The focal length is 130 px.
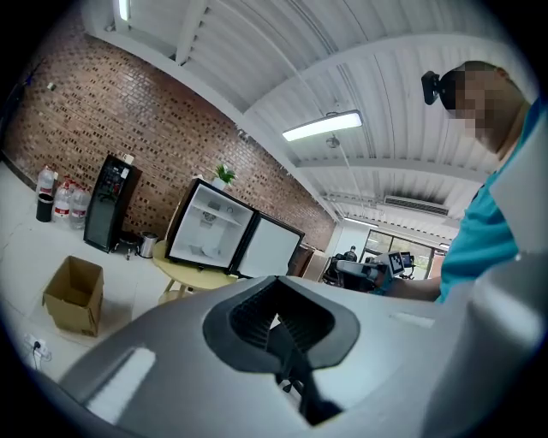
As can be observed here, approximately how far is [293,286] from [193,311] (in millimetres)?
66

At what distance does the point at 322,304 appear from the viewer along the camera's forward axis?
0.063 m

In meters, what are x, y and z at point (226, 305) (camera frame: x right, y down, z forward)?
(-0.028, 0.053, 0.062)

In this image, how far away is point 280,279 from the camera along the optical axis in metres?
0.097

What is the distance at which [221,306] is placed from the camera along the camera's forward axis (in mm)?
61

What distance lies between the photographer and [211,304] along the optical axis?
2.39 inches

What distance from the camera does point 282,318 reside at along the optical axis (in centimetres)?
9.2

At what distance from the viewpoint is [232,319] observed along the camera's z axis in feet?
0.192

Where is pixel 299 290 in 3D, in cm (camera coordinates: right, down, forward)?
(1.6, 5.2, 8.1)

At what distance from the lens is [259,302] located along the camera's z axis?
80 mm

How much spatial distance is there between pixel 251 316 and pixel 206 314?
0.032m

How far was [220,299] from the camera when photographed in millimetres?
66
